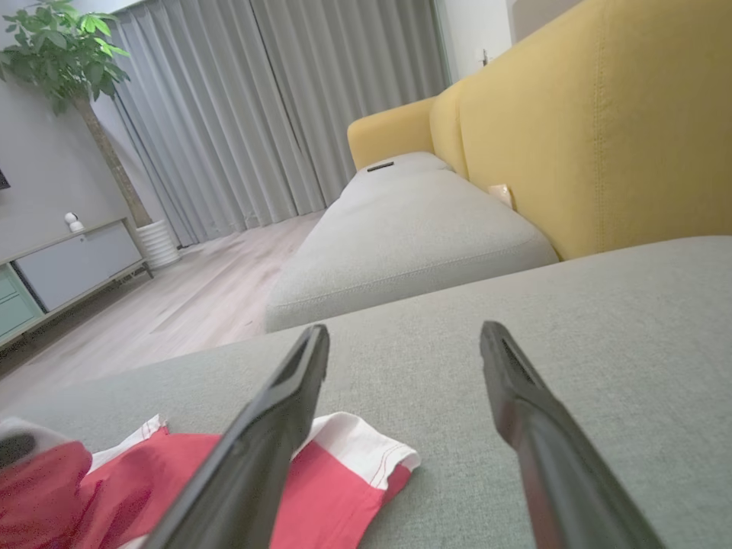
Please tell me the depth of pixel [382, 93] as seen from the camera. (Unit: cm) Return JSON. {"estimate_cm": 358.4}
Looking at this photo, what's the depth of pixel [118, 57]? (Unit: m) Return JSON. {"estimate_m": 3.516}
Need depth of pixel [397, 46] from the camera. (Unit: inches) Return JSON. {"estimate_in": 135.7}
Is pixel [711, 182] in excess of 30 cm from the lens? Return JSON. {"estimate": true}
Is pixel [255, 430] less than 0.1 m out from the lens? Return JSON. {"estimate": true}
